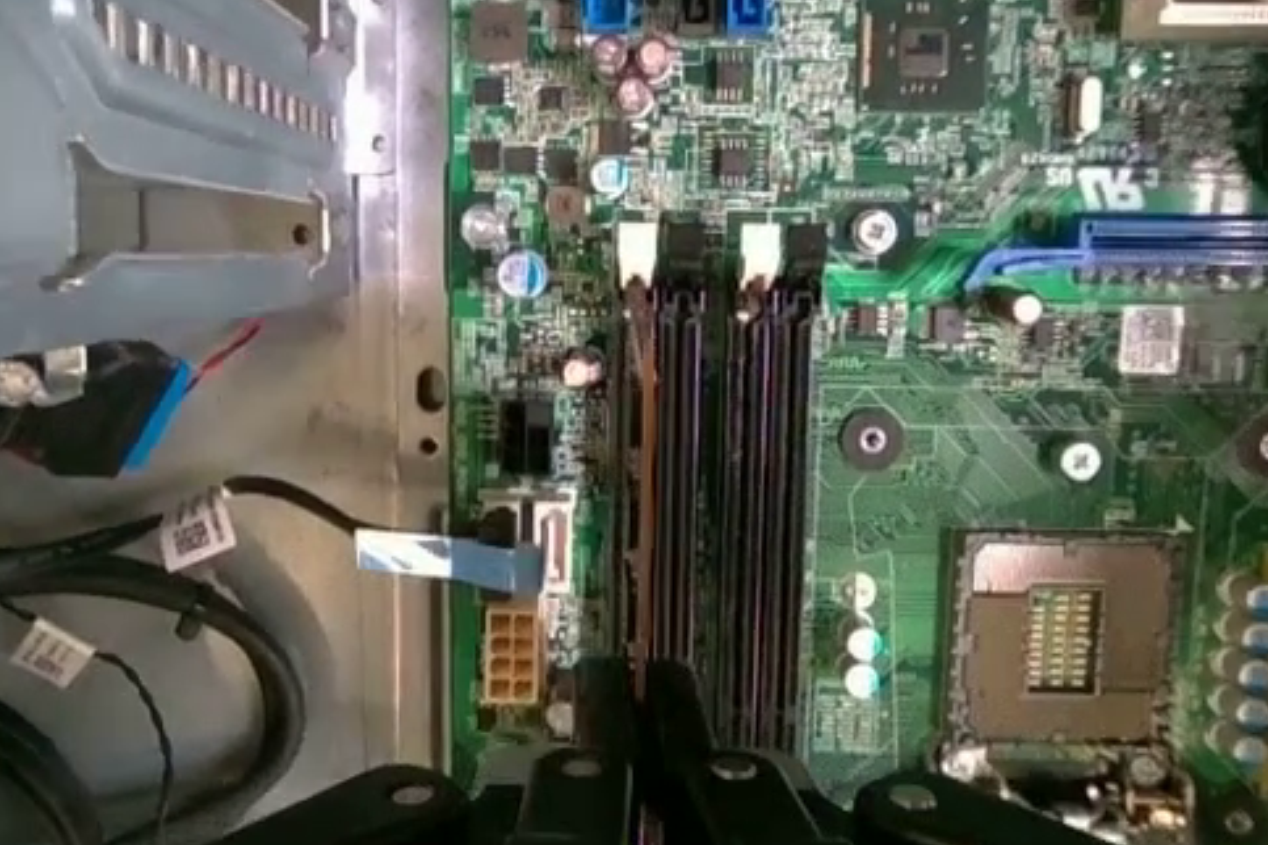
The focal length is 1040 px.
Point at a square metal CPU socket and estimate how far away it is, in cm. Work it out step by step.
Position in the image: (1064, 615)
Endpoints: (954, 631), (1169, 643)
Apparent size = sqrt((1169 - 954)^2 + (643 - 631)^2) = 215 px
True size: about 4.1 cm
Distance = focal length * true size / apparent size = 1040 * 4.1 / 215 = 19.8 cm
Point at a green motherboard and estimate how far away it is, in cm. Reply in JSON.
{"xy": [1022, 523], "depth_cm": 20.0}
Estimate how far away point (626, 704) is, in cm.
14.4
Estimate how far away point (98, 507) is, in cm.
21.9
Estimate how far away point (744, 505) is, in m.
0.196
